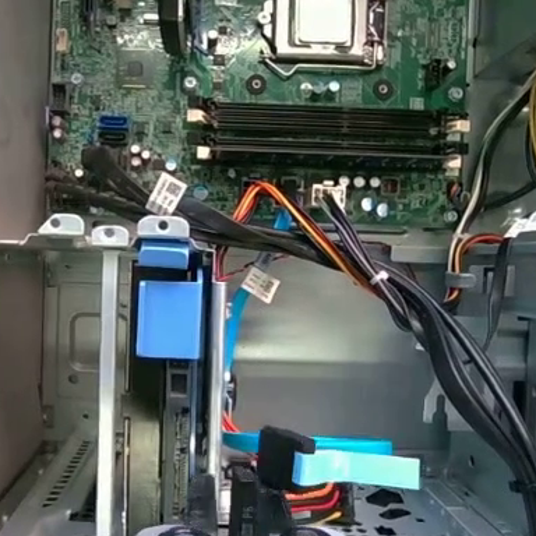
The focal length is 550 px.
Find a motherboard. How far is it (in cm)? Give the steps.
Pixel: (300, 66)
Edge pixels: (52, 81), (465, 86)
Apparent size = √((465 - 52)² + (86 - 81)²) = 413 px
True size ≈ 24.4 cm
Distance from the camera = focal length × true size / apparent size = 550 × 24.4 / 413 = 32.5 cm
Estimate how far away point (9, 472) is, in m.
0.257
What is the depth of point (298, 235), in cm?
28.3
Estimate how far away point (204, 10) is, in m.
0.322
